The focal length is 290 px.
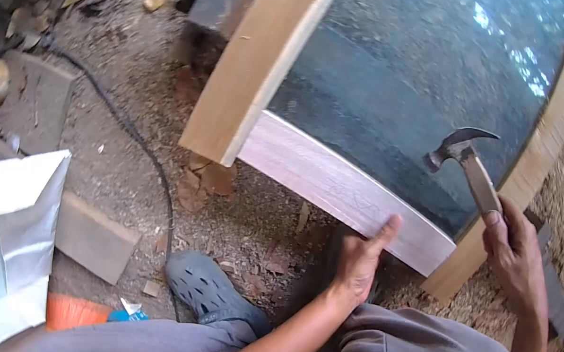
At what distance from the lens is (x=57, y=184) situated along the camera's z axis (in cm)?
40.3

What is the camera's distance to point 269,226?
51.1 centimetres

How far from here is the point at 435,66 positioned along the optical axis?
0.40 meters

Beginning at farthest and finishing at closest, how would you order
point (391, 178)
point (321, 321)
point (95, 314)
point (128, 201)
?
point (95, 314)
point (128, 201)
point (391, 178)
point (321, 321)

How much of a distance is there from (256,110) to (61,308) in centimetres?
75.8

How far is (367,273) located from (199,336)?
0.957 feet

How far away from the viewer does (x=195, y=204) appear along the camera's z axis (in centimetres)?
52.0

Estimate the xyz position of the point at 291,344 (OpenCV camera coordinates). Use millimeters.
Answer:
(16, 205, 313)

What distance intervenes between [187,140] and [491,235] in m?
0.40

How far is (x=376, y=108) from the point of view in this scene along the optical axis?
0.35 metres

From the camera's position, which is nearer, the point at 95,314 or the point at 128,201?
the point at 128,201

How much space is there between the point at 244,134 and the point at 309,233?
23.0 cm

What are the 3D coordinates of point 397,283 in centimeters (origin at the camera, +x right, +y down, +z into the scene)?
(23.2, 20.4, 51.4)

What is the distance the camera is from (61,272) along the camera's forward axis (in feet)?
1.92

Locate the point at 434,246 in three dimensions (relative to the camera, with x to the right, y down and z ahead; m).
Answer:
(0.231, 0.098, 0.384)

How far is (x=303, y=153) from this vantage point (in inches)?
14.21

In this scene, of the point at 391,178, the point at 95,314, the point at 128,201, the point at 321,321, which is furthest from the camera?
the point at 95,314

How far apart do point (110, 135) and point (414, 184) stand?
1.722 feet

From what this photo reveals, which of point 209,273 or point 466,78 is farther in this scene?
point 209,273

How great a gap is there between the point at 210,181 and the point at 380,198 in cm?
29.5

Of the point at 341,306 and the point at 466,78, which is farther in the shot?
the point at 466,78

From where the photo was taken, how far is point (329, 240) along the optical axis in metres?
0.50

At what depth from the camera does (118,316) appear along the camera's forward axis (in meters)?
0.57
